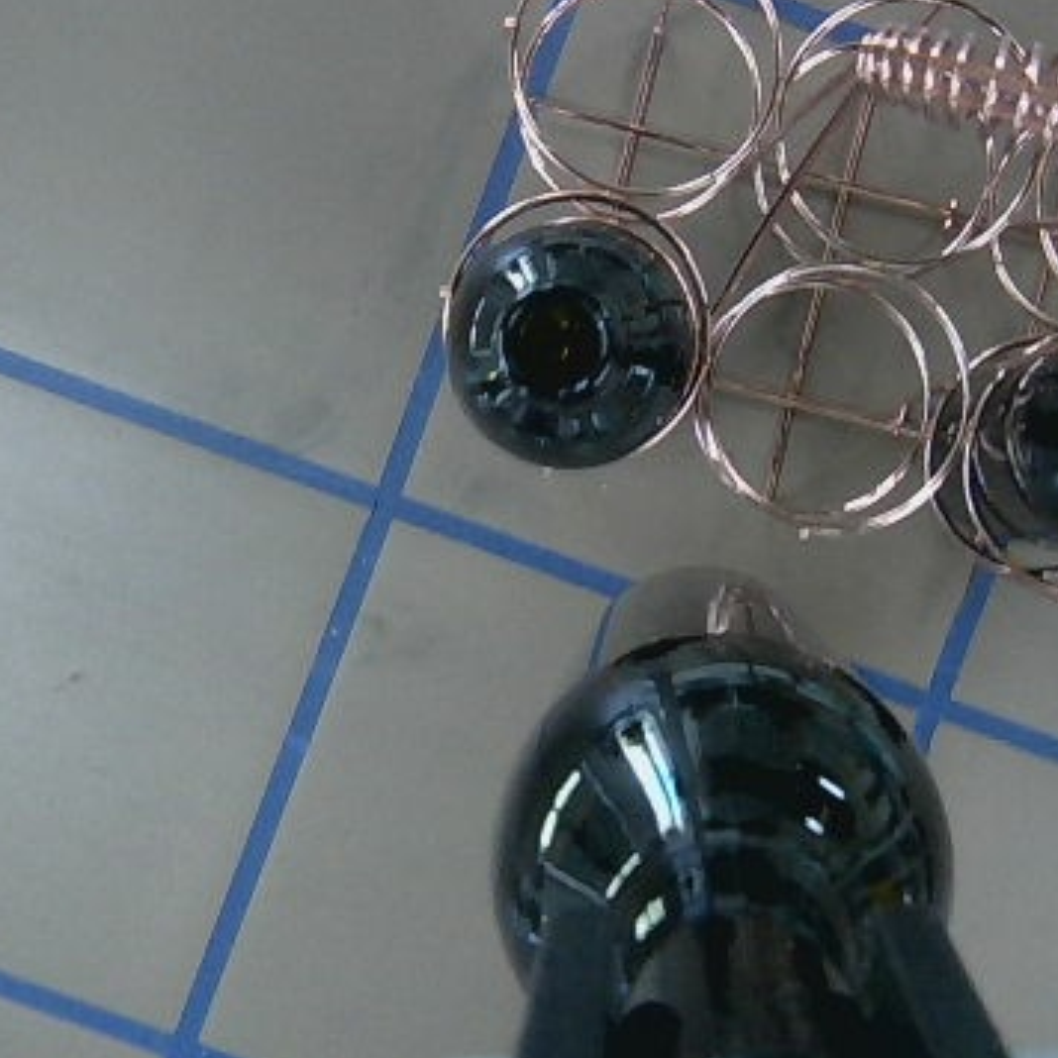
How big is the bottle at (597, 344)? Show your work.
Actual span: about 7.3 cm
Edge pixels: (447, 344), (699, 344)
Apparent span = 699 - 447 = 252 px
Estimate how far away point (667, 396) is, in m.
0.395
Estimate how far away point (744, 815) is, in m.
0.186
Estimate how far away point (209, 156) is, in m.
0.548
